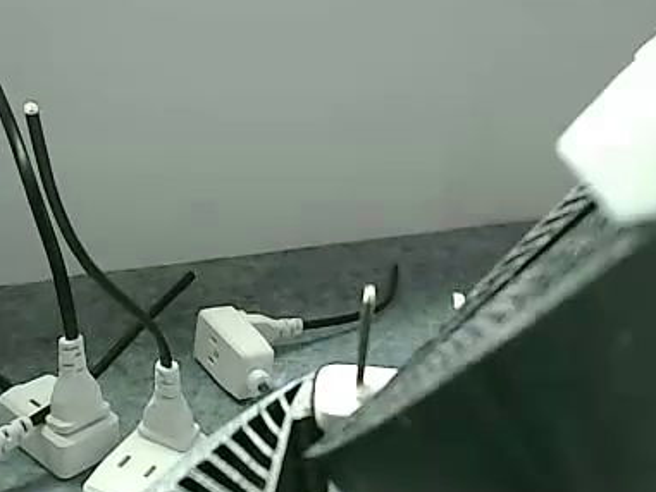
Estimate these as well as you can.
> The white two-prong plug at (x=345, y=384) is how far from the camera? (Unit: metres) Reply in plain English.
0.120 m or so.
> In terms of distance to the camera, which is greater: pixel (x=83, y=320) or pixel (x=555, y=190)? Reply in plain English.
Pixel (x=555, y=190), by depth.
> Straight-line distance, the white two-prong plug at (x=345, y=384) to pixel (x=400, y=441)? (Unit: metres) Reply in plain English.
~0.040 m
